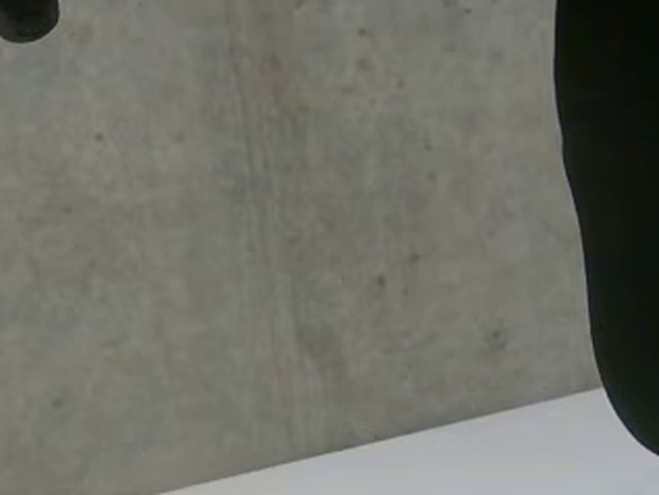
What's the distance to point (256, 138) from the camera position? I need it in millimetres. It's roughly 731 mm from the lens.
Find the depth of point (227, 296). I need it in millimetres. Roughly 729 mm from the viewpoint.
Kindly provide the distance between point (227, 296) and point (23, 175). I need it in millimetres. It's about 202 mm.
With point (23, 175) as zero, what's the depth of point (556, 315)? I need it in millimetres. 174 mm farther.
Point (265, 433) is how far from point (256, 138)? I need it in millimetres. I get 270 mm.
Compute the depth of point (265, 433) in camera coordinates. I need it in millimetres. It's 746 mm away.
Point (248, 225) to point (223, 21), how far? I need it in millimetres. ~178 mm
